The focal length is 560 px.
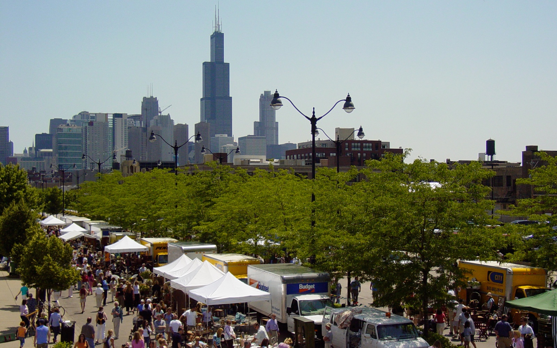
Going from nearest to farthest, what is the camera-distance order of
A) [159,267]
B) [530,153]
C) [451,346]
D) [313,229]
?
1. [451,346]
2. [313,229]
3. [159,267]
4. [530,153]

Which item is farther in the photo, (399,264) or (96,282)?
(96,282)

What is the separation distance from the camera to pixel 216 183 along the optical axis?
36500mm

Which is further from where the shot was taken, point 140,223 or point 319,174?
point 140,223

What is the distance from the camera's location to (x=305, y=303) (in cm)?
1972

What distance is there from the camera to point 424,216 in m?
17.5

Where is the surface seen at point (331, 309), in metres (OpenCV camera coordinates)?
(1.77, 4.48, 18.47)

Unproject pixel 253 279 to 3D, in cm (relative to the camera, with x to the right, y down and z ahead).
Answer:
(-105, 438, 2317)

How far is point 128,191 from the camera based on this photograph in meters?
52.2

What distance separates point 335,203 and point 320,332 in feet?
18.1

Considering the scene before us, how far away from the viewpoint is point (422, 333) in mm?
18531

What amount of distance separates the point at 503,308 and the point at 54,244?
18671 millimetres

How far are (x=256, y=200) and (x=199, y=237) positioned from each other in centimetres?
746

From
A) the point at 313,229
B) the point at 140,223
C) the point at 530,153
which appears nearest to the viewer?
the point at 313,229

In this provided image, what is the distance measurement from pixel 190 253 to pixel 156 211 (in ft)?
44.2

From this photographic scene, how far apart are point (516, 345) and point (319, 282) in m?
7.04

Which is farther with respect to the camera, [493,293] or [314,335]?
[493,293]

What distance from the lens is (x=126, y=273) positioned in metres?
35.0

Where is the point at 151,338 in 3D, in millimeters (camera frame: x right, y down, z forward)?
(-4644, 6024, 20453)

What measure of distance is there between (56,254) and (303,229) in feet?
33.3

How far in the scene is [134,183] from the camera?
53.4 m

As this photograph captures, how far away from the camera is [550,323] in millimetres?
18656

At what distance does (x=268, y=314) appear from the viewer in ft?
70.2
